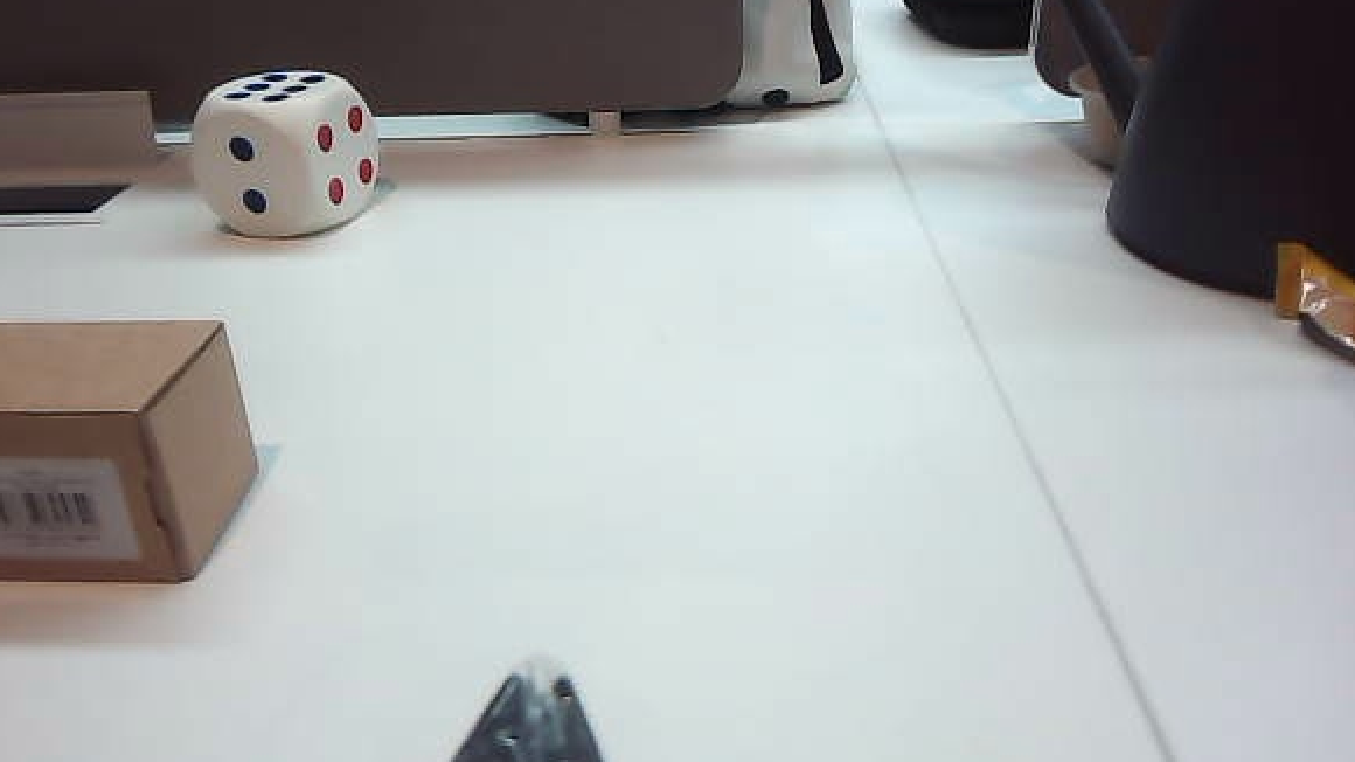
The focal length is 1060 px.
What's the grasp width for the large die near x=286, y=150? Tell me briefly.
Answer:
For the large die near x=286, y=150, the width is 107 mm.
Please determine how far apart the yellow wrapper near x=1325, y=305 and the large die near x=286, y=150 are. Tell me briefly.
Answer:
Straight-line distance, the yellow wrapper near x=1325, y=305 to the large die near x=286, y=150: 525 mm.
